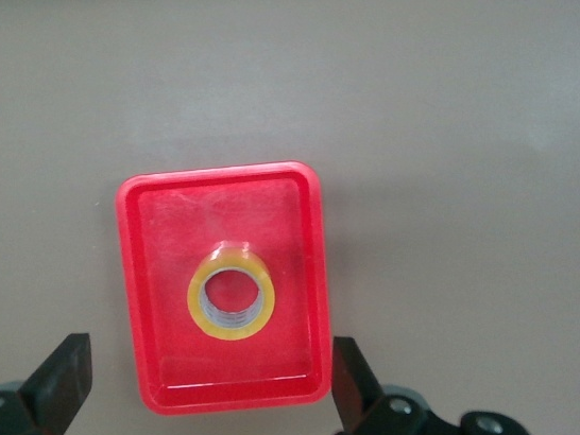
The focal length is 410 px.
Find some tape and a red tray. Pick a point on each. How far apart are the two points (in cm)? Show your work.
Tape: pixel (222, 325), depth ~ 53.2 cm
Red tray: pixel (177, 216), depth ~ 56.0 cm
Difference in the image plane ~ 15.2 cm
Depth difference = 56.0 - 53.2 = 2.8 cm
Total distance = sqrt(difference in the image plane**2 + depth difference**2) = sqrt(15.2**2 + 2.8**2) = 15.5 cm
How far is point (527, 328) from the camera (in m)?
0.577
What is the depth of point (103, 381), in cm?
58.7
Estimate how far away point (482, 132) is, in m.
0.548
